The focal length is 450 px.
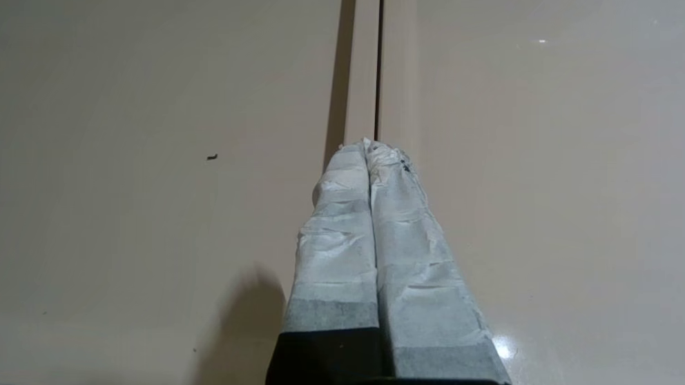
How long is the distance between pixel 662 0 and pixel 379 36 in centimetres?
20.5

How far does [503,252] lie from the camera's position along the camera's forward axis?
222mm

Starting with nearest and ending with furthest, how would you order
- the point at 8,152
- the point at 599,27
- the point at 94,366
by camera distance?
the point at 94,366 < the point at 8,152 < the point at 599,27

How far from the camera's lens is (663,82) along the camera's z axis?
27.4cm

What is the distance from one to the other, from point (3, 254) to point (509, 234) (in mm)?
255

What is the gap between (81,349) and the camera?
197mm

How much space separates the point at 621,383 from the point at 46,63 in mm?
364

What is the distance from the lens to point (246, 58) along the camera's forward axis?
0.923ft

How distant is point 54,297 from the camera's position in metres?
0.208

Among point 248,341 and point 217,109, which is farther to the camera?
point 217,109

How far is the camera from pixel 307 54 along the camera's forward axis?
11.16 inches

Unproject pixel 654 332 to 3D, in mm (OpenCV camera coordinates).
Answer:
(140, 63, 204)

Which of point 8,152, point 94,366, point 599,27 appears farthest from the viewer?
point 599,27

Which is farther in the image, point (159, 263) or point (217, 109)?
point (217, 109)

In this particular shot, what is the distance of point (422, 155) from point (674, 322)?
14.0 centimetres

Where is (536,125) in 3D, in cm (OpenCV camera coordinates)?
(11.3, -3.9, 25.9)

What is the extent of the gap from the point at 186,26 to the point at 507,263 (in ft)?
0.821

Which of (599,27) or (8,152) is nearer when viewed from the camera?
(8,152)

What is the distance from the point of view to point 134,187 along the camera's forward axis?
9.33 inches

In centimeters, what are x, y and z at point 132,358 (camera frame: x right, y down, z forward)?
(-9.4, 7.4, 19.6)

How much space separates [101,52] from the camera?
0.931 feet

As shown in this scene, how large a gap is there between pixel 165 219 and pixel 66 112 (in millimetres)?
102

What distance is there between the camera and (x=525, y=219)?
23.0 centimetres
